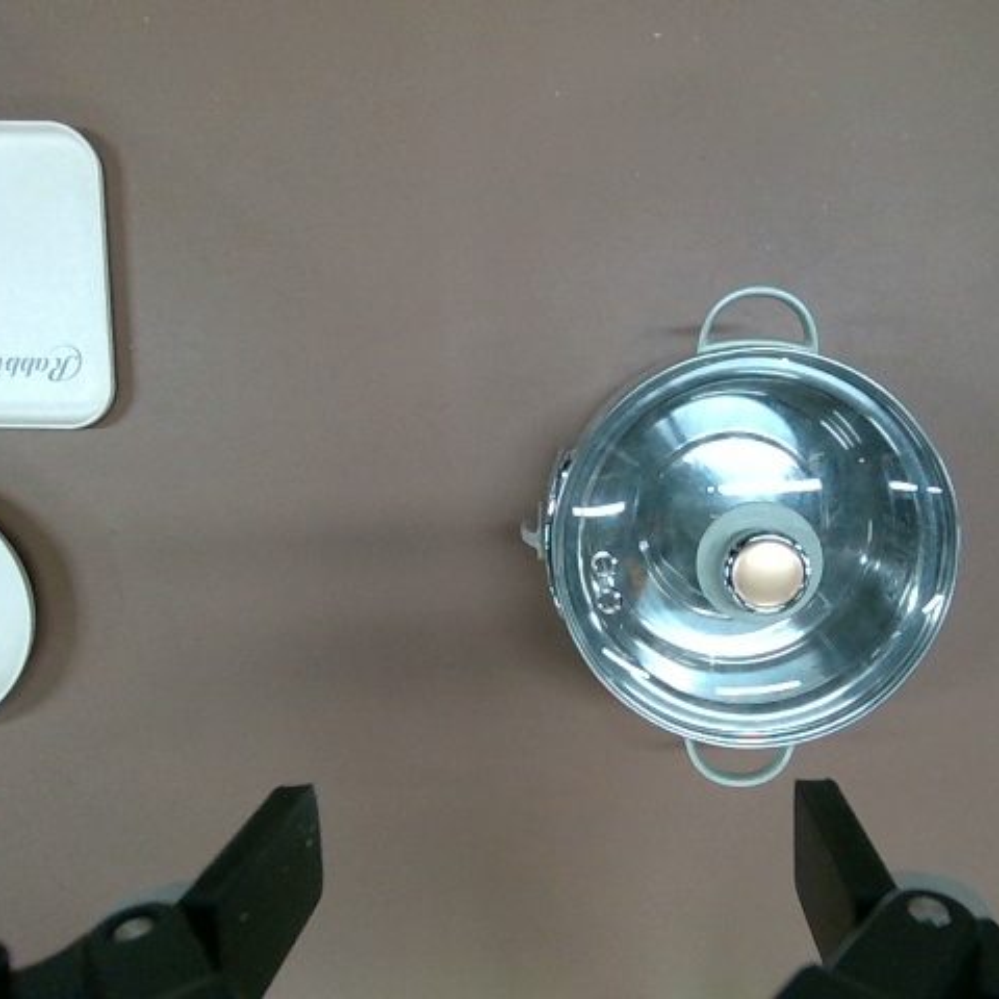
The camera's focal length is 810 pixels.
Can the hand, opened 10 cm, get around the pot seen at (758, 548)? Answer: nope
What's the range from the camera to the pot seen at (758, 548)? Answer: 42.0 cm
